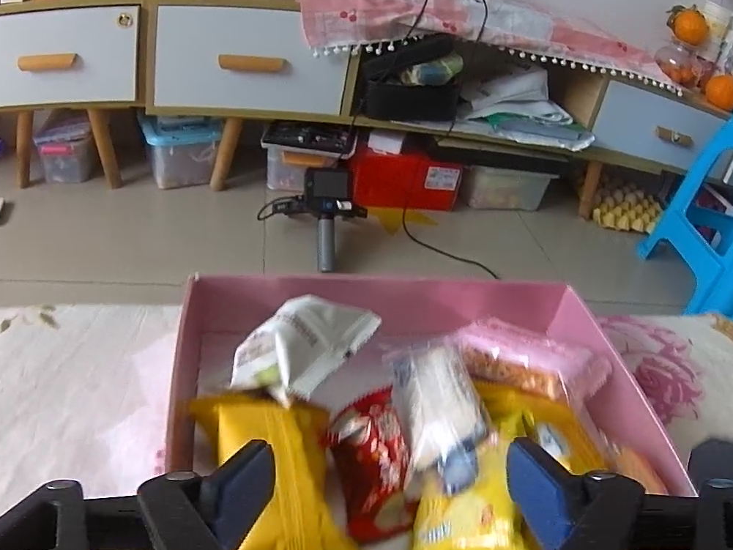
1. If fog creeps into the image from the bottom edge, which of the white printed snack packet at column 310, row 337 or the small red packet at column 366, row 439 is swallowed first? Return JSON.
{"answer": "the small red packet"}
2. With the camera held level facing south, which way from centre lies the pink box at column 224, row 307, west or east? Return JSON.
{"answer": "east"}
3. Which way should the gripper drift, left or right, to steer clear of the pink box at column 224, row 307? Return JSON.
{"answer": "right"}
